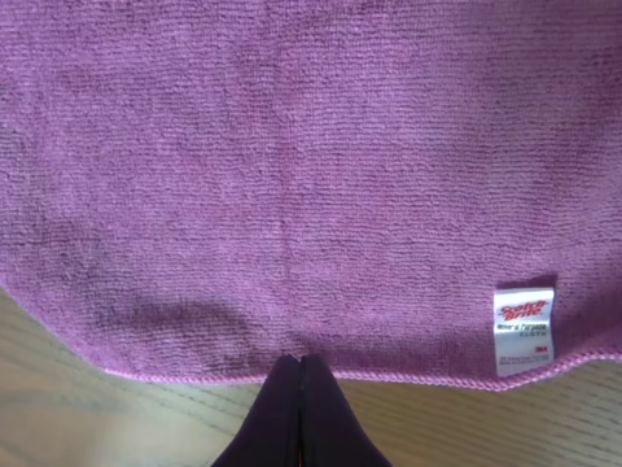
What's the distance from my viewpoint to the lilac cloth? Report lengths in mm. Answer: 162
How long is the tag? Report lengths in mm. Answer: 34
Can you tell how far the tag is from the camera? Report lengths in mm. Answer: 168
